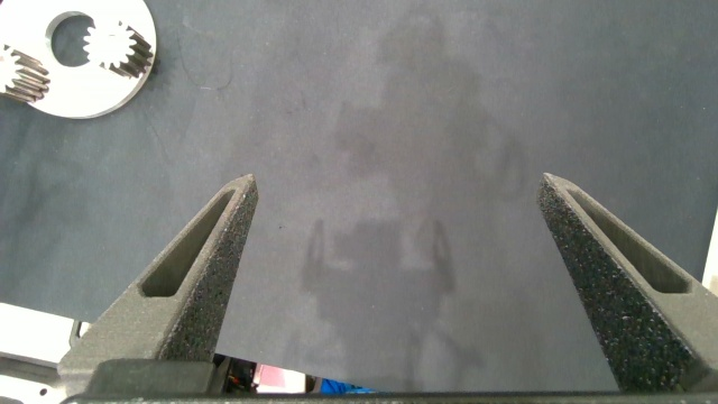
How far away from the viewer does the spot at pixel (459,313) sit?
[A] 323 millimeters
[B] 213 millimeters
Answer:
[A] 323 millimeters
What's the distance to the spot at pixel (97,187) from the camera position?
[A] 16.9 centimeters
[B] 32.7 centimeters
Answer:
[B] 32.7 centimeters
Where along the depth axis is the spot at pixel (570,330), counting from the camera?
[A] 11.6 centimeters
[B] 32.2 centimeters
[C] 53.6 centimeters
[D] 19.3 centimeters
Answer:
[B] 32.2 centimeters
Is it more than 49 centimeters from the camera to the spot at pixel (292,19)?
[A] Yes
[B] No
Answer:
[B] No
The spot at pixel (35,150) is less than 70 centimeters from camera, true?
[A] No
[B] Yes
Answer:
[B] Yes
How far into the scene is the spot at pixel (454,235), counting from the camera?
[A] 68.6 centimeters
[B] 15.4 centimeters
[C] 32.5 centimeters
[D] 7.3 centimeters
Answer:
[C] 32.5 centimeters
